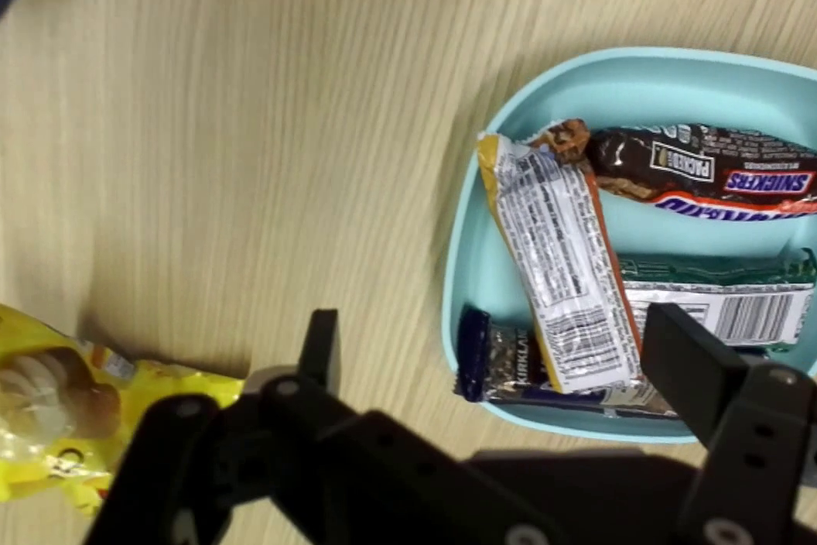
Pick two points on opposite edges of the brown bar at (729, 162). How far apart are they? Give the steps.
Physical size ≈ 3.9 cm
Opposite edges: (722, 219), (734, 129)
Apparent size = √((734 − 722)² + (219 − 129)²) = 91 px
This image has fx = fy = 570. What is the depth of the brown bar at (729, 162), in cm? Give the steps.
Distance from the camera = focal length × physical size ÷ apparent size = 570 × 3.9 ÷ 91 = 24.4 cm
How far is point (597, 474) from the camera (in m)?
0.092
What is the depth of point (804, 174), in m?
0.240
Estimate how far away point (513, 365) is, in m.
0.271
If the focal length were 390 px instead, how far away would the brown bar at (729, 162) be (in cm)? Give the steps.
Distance from the camera = focal length × physical size ÷ apparent size = 390 × 3.9 ÷ 91 = 16.7 cm
